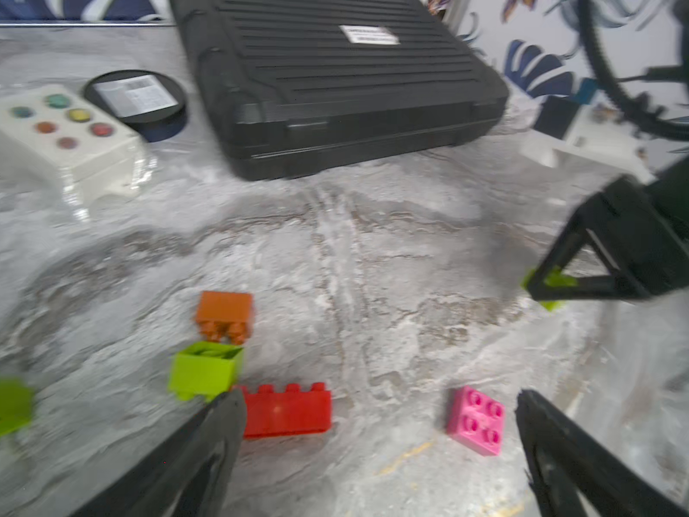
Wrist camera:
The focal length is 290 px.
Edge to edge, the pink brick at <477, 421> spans 4.1 cm.
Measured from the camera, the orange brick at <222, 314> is 18.8 cm away.
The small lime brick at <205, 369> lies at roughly 16.8 cm from the camera.
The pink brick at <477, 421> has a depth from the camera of 20.5 cm.
